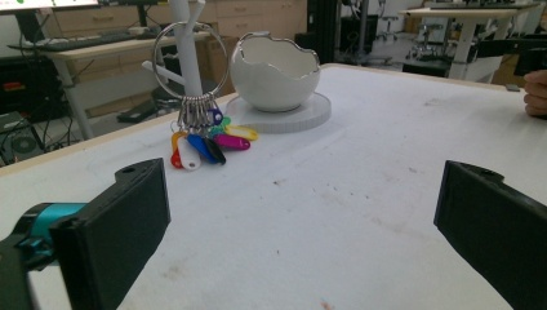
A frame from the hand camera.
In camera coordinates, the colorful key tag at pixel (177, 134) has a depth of fourteen inches.
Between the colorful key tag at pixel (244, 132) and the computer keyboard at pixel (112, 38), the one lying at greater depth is the computer keyboard.
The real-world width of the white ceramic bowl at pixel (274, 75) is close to five inches.
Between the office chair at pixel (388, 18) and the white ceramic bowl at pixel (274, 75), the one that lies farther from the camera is the office chair.
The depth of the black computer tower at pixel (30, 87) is seventy-nine inches.
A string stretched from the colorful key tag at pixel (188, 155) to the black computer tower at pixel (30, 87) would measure ninety-five inches.
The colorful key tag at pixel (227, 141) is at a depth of fourteen inches.
